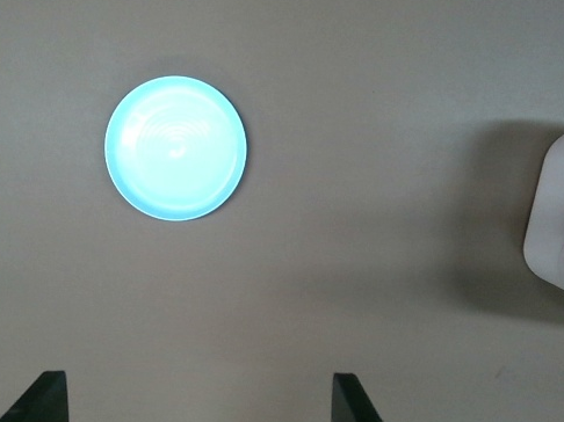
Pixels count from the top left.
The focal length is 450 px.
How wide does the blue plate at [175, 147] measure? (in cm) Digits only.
18.4

